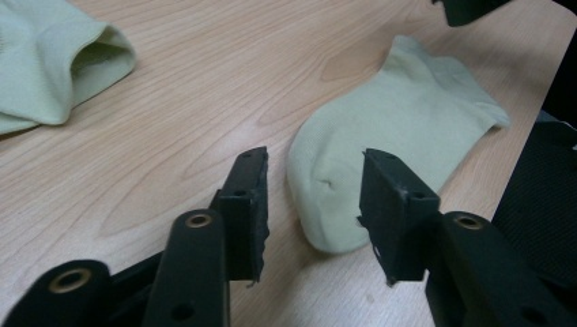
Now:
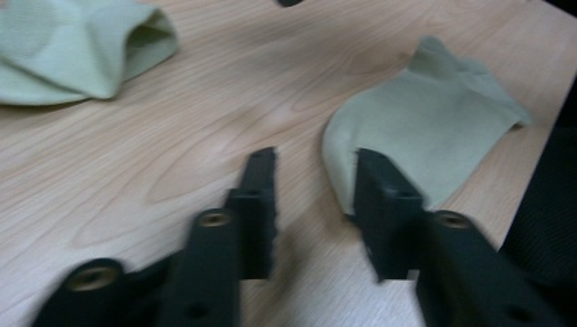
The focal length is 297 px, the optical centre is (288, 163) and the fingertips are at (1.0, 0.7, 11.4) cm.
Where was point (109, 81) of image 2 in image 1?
[59, 105]
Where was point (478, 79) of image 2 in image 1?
[455, 79]
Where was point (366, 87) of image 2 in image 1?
[338, 94]
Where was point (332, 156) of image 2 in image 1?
[297, 174]
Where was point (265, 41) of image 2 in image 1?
[233, 50]
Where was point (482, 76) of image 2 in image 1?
[460, 76]
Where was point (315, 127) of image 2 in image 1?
[281, 142]
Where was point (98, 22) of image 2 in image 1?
[46, 42]
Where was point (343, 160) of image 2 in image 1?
[308, 176]
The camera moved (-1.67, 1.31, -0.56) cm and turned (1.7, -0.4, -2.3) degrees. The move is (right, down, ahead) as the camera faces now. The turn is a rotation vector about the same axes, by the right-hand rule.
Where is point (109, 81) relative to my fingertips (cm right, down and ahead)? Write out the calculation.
In image 1: (59, 105)
Lens distortion: small
Without the rotation = (59, 105) rotated by (-1.7, 0.4, 2.3) degrees = (66, 105)
Parallax in x = 66 - 109 = -43 px
Pixels from centre = 66 - 288 = -222 px
Depth = (focal length * move right - pixels from centre * move ahead) / parallax = (297 * (-1.67) - (-222) * (-0.56)) / (-43) = (-495.99 - 124.32) / (-43) = -620.31 / (-43) = 14.4 cm
Right of the camera ≈ -8.8 cm
Down from the camera ≈ -4.1 cm
Offset = (right, down, depth) - fingertips = (-8.8, -4.1, 14.4) - (1.0, 0.7, 11.4) = (-9.8, -4.8, 3.0) cm
Would closing now pinch that exact spot? no
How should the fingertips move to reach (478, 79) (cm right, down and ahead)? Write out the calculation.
In image 1: (455, 79)
Lens distortion: small
Without the rotation = (455, 79) rotated by (-1.7, 0.4, 2.3) degrees = (460, 95)
Parallax in x = 460 - 478 = -18 px
Pixels from centre = 460 - 288 = 172 px
Depth = (focal length * move right - pixels from centre * move ahead) / parallax = (297 * (-1.67) - 172 * (-0.56)) / (-18) = (-495.99 - (-96.32)) / (-18) = -399.67 / (-18) = 22.2 cm
Right of the camera ≈ 14.4 cm
Down from the camera ≈ -6.4 cm
Offset = (right, down, depth) - fingertips = (14.4, -6.4, 22.2) - (1.0, 0.7, 11.4) = (13.4, -7.1, 10.8) cm
Would closing now pinch that exact spot? no
